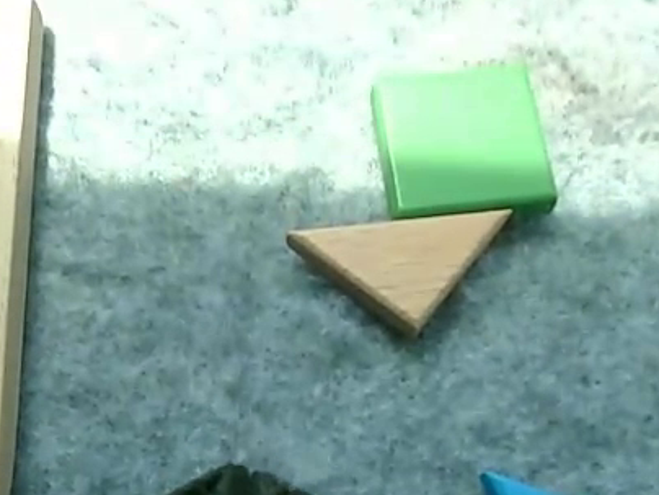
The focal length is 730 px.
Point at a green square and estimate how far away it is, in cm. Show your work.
Location: (462, 147)
Endpoints: (379, 152), (542, 136)
Span in the image = √((542 - 379)² + (152 - 136)²) = 164 px
Physical span ≈ 3.5 cm
Distance from the camera = focal length · physical span / span in the image = 730 · 3.5 / 164 = 15.6 cm
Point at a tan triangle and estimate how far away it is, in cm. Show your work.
Location: (400, 267)
Endpoints: (398, 219), (408, 335)
Span in the image = √((408 - 398)² + (335 - 219)²) = 116 px
Physical span ≈ 2.5 cm
Distance from the camera = focal length · physical span / span in the image = 730 · 2.5 / 116 = 15.7 cm
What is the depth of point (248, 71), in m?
0.180
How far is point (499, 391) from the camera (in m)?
0.155
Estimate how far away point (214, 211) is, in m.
0.169
